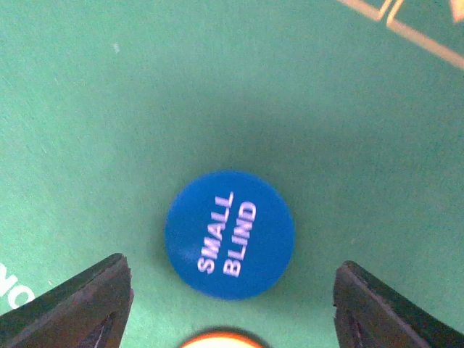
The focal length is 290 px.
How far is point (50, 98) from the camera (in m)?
0.10
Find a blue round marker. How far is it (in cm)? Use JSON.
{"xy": [229, 232], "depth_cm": 10.4}
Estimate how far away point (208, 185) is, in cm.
10.4
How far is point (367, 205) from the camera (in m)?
0.10
